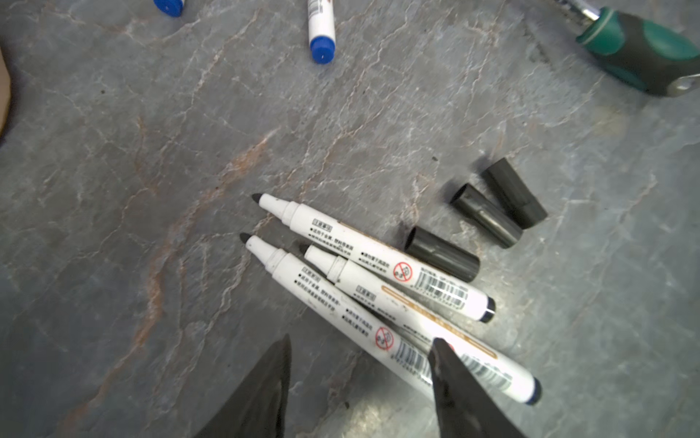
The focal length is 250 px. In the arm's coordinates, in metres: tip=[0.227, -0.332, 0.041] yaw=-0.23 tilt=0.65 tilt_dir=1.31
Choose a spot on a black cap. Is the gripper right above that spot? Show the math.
Black cap: at (426, 247)
Where the gripper would land: (351, 343)
Offset right in the picture ≈ 0.036 m
Offset up in the picture ≈ 0.040 m
Picture right, in the arm's axes = (cos(yaw), sin(yaw)) = (cos(-0.23), sin(-0.23)) = (0.974, -0.228)
Picture up, in the arm's axes = (-sin(yaw), cos(yaw)) = (0.228, 0.974)
Move = offset right * picture right + offset up * picture up = 0.036 * (0.974, -0.228) + 0.040 * (0.228, 0.974) = (0.044, 0.031) m
New position = tip + move = (0.227, -0.332) + (0.044, 0.031) = (0.271, -0.301) m
Distance to move = sqrt(0.044^2 + 0.031^2) = 0.054 m
Lined up (within 0.02 m)? 0.054 >= 0.02, so no
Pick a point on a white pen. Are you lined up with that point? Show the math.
White pen: at (382, 259)
Where the gripper would land: (351, 343)
Offset right in the picture ≈ 0.014 m
Offset up in the picture ≈ 0.035 m
Picture right, in the arm's axes = (cos(yaw), sin(yaw)) = (cos(-0.23), sin(-0.23)) = (0.974, -0.228)
Picture up, in the arm's axes = (-sin(yaw), cos(yaw)) = (0.228, 0.974)
Move = offset right * picture right + offset up * picture up = 0.014 * (0.974, -0.228) + 0.035 * (0.228, 0.974) = (0.022, 0.031) m
New position = tip + move = (0.227, -0.332) + (0.022, 0.031) = (0.249, -0.301) m
Distance to move = sqrt(0.022^2 + 0.031^2) = 0.038 m
Lined up (within 0.02 m)? 0.038 >= 0.02, so no
